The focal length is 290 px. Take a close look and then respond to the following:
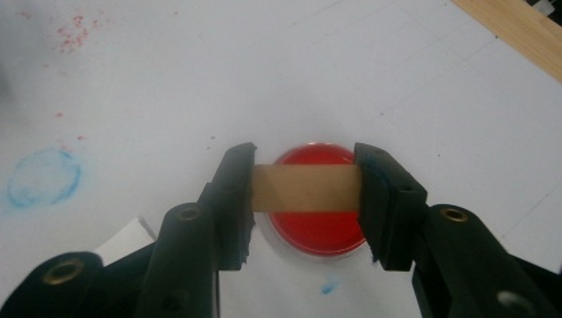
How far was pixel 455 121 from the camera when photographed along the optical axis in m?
0.230

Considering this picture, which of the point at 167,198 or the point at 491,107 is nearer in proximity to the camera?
the point at 167,198

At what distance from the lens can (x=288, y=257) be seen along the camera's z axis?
0.185 metres

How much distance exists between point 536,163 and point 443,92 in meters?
0.086

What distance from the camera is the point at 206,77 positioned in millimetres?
240

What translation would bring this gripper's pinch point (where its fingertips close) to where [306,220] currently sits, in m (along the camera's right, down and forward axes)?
(0.008, 0.030, 0.069)

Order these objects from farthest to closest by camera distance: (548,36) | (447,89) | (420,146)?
(548,36) > (447,89) > (420,146)

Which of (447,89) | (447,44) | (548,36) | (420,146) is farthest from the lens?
(548,36)

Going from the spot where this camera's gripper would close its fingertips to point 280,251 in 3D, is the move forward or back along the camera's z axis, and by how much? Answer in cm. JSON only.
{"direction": "forward", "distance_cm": 7.4}

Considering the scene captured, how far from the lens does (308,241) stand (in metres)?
0.176

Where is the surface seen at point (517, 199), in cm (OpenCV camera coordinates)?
(17.1, 2.8, 20.5)

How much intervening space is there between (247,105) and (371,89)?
0.104 metres

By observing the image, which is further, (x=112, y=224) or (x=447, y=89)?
(x=447, y=89)

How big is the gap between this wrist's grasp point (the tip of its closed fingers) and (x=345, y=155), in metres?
0.094

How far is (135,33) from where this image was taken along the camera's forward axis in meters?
0.258

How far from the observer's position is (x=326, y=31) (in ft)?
0.869

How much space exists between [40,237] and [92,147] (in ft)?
0.221

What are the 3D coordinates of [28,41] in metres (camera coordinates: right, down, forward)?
(-0.221, -0.104, 0.251)

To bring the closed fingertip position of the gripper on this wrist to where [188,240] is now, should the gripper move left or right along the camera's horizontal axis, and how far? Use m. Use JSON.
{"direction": "left", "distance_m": 0.028}

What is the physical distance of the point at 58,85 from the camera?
234 millimetres

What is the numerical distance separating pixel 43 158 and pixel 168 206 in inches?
4.05

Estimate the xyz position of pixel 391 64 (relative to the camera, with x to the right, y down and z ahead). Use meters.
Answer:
(0.098, -0.084, 0.251)

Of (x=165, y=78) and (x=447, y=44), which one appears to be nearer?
(x=165, y=78)

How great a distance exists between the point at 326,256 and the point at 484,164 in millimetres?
143

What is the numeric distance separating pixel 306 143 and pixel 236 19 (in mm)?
145

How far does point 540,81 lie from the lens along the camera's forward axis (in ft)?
0.816

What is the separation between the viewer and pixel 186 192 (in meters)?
0.200
